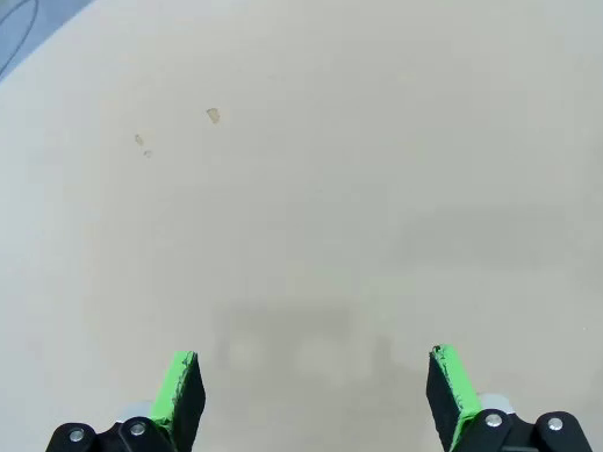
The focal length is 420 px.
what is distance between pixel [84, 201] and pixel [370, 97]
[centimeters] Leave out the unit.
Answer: 22.6
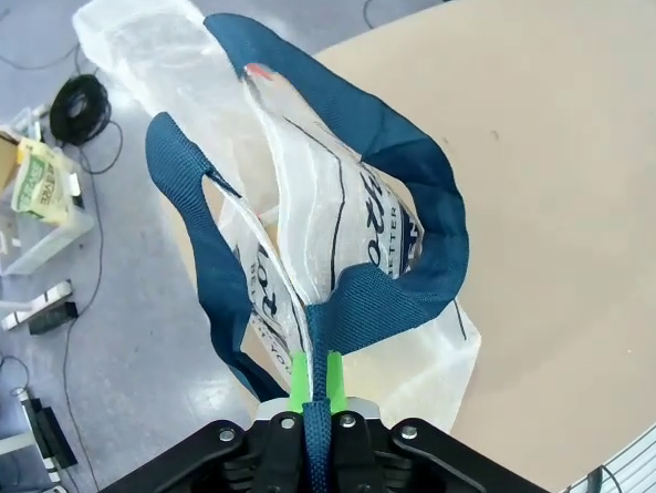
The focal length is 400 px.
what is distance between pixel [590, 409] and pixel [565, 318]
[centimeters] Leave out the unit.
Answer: 11.2
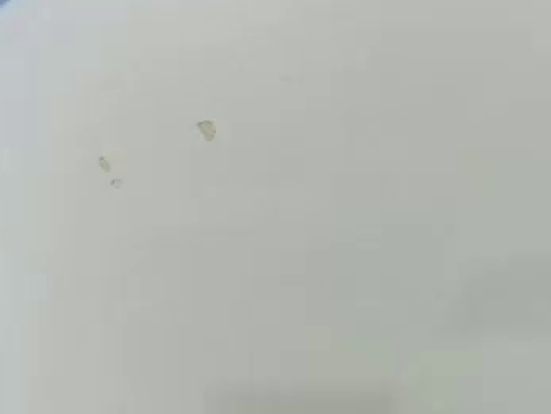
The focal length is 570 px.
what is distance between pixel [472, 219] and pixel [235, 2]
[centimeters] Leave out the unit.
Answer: 18.1
